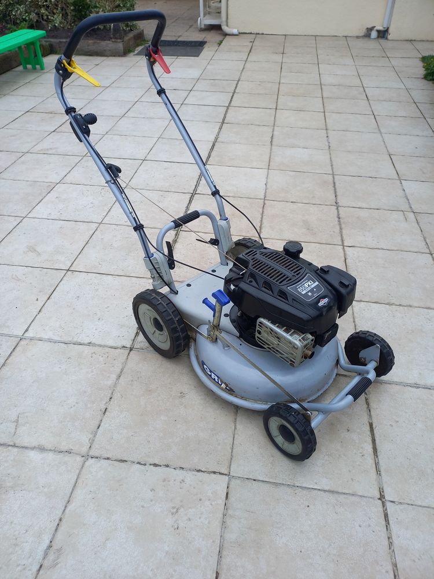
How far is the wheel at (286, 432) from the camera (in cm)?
130.1
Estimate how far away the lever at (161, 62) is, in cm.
157.3
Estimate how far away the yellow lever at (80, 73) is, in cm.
139.9
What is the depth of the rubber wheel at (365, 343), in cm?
155.0
